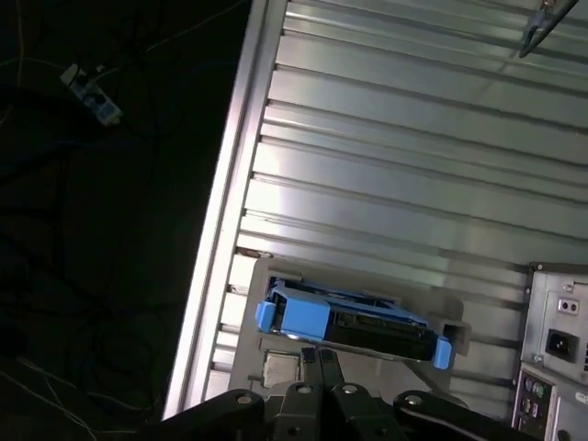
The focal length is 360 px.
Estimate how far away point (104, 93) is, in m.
1.21
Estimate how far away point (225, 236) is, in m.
0.38
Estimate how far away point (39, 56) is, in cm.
120.3
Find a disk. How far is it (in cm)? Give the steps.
Pixel: (353, 326)
Edge pixels: (259, 302), (450, 342)
Size in the image = √((450 − 259)² + (342 − 302)²) = 195 px
Actual size ≈ 11.3 cm
Distance = focal length × actual size / size in the image = 360 × 11.3 / 195 = 20.9 cm
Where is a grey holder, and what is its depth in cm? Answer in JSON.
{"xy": [266, 367], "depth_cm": 34.8}
